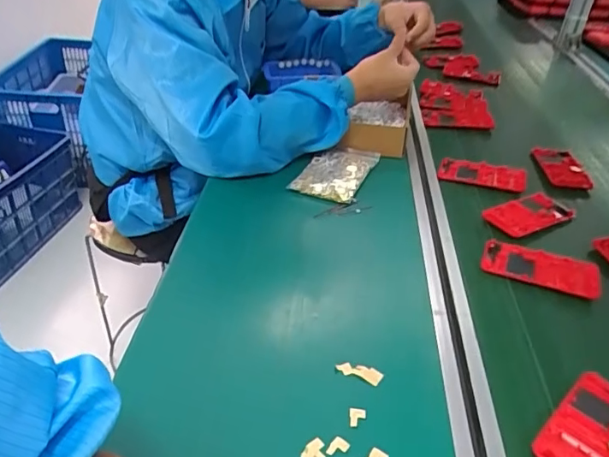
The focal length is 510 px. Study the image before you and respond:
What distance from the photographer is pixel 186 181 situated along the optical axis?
948 mm

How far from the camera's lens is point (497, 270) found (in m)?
0.605

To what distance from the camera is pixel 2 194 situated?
1569 millimetres

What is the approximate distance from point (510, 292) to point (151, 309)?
0.858 meters

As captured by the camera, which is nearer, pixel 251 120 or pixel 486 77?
pixel 251 120

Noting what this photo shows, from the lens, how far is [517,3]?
5.505ft

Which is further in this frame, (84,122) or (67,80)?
(67,80)

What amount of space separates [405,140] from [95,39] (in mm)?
528

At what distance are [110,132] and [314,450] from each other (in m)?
0.684

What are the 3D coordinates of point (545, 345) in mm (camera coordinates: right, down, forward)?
(286, 139, 622)

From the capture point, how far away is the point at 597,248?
2.127 feet

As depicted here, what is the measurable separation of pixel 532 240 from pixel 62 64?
2.450 metres

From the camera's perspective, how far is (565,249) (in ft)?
2.193

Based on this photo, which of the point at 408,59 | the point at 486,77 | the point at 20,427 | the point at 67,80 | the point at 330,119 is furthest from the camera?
the point at 67,80

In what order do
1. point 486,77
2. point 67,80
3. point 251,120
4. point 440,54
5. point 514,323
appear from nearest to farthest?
point 514,323, point 251,120, point 486,77, point 440,54, point 67,80

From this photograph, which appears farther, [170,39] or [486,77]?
[486,77]

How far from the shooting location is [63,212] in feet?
5.998

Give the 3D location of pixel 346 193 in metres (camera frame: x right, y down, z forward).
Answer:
(0.058, -0.048, 0.705)

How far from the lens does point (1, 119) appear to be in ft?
6.143

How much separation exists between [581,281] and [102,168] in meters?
0.795

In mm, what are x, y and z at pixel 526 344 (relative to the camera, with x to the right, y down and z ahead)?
(270, 141, 636)

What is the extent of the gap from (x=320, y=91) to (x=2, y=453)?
2.063 ft

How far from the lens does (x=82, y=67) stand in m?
2.401
